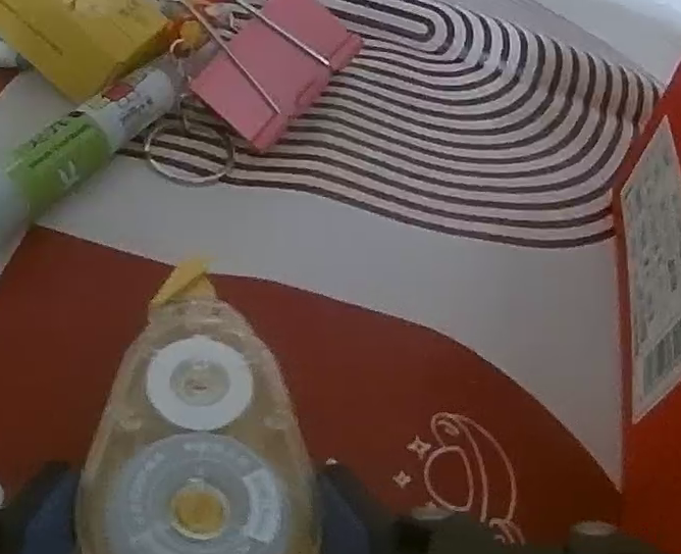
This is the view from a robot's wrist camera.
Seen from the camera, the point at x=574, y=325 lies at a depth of 9.0 in.
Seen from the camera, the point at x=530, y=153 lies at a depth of 11.0 in.
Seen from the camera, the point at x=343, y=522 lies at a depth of 4.4 in.
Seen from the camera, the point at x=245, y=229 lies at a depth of 8.6 in.
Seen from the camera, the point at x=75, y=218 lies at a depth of 8.2 in.
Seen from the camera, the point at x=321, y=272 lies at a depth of 8.4 in.
